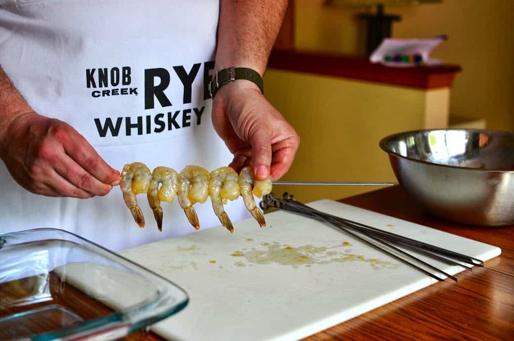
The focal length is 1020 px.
the wristwatch longest dimension = 7 cm
Euclidean the bundle of metal skewers @ (378, 238)–the shrimp @ (223, 192) = 20 cm
the shrimp @ (223, 192) aperture needed = 4 cm
